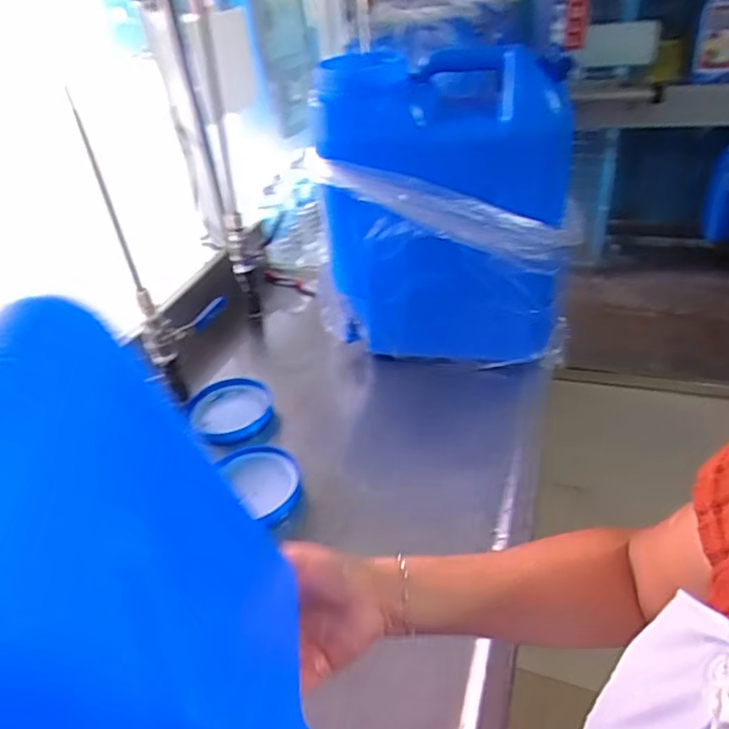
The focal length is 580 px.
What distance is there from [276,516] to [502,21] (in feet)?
4.003

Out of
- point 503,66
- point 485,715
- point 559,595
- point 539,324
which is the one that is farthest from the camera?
point 539,324

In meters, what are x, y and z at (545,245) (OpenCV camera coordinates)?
(0.232, -0.153, 0.742)

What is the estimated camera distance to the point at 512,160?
742 mm

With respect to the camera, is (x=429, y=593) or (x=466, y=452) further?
(x=466, y=452)

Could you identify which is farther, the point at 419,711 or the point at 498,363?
the point at 498,363

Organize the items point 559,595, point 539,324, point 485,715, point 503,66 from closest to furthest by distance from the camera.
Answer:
point 559,595
point 485,715
point 503,66
point 539,324

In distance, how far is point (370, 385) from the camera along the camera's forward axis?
908 mm

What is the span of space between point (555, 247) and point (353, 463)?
43.4cm

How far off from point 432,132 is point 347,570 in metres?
0.497

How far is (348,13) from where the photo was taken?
1329 mm

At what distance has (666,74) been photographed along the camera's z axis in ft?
7.527

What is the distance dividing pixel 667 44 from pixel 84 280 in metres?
2.363

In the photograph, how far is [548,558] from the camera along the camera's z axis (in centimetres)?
45.6

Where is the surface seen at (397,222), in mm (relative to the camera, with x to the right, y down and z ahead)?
(42, -184, 751)

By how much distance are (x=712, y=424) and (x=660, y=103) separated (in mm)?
1092

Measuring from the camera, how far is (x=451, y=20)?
3.911 feet

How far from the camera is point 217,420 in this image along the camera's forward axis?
84.7 centimetres

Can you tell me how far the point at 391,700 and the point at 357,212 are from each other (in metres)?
0.556

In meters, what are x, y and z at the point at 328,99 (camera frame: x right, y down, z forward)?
(-0.043, -0.320, 0.696)

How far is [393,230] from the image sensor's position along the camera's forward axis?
0.759 metres

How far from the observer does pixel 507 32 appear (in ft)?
4.391
